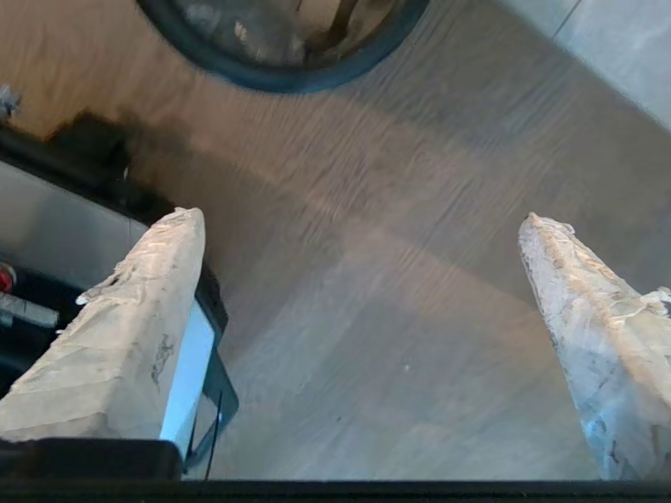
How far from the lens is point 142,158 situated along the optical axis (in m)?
0.627

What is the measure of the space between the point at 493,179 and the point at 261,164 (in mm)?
358

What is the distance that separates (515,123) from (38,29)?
2.134ft

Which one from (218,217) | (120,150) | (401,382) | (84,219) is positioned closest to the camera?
(84,219)

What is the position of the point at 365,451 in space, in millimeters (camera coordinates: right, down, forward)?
(62, 414, 927)

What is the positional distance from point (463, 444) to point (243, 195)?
699 millimetres

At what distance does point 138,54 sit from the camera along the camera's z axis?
57.2 centimetres

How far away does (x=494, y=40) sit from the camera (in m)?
0.618

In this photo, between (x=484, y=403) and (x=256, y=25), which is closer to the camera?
(x=256, y=25)

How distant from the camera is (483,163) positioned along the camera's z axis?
27.24 inches

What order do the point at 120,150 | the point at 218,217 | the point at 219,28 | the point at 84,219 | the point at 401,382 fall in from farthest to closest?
the point at 401,382, the point at 218,217, the point at 120,150, the point at 84,219, the point at 219,28

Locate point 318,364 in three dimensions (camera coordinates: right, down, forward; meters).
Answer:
(-0.031, 0.205, 0.817)

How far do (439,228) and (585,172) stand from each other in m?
0.243

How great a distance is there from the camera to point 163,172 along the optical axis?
63.8cm

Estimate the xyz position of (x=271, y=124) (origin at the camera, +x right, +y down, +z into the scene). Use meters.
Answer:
(-0.090, -0.177, 0.631)

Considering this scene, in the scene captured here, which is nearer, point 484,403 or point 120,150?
point 120,150

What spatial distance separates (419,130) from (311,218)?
0.679 ft

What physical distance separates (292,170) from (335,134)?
8.0 cm

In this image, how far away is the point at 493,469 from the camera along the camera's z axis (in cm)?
100.1

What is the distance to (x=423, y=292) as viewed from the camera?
2.559 feet

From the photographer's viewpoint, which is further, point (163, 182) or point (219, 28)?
point (163, 182)

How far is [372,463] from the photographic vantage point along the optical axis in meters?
0.942

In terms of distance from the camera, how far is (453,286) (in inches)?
30.70
